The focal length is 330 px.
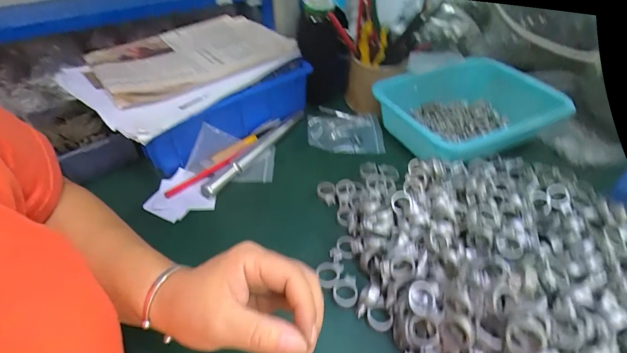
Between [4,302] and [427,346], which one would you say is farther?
[427,346]

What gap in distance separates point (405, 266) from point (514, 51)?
0.537m

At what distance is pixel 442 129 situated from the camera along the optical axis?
0.531 m

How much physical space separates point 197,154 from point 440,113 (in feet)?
1.304

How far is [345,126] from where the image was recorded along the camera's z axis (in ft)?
1.883

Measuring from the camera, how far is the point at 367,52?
524 mm

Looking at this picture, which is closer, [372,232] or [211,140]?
[372,232]

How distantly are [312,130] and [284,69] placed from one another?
0.387 feet

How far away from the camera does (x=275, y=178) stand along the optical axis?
0.508 meters

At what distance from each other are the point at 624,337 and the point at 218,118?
51.7 cm

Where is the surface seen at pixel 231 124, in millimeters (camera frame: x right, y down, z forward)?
(-136, -86, 547)

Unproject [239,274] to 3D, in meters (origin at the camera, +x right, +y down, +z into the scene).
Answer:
(-0.049, 0.064, 0.219)

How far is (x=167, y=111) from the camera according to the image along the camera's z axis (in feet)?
1.489

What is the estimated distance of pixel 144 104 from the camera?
451 millimetres

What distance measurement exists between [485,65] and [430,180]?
29.1 centimetres

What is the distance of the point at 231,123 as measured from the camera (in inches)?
21.43

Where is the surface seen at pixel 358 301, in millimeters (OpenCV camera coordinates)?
(45, 125, 332)

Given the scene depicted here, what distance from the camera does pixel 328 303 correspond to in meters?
0.338

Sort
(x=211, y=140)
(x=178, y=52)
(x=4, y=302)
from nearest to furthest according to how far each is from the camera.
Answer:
(x=4, y=302)
(x=211, y=140)
(x=178, y=52)

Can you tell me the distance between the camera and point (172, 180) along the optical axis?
465mm

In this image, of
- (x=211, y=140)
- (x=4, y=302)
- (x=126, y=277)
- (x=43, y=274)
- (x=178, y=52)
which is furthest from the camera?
(x=178, y=52)

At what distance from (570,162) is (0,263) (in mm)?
634

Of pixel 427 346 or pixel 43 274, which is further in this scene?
pixel 427 346
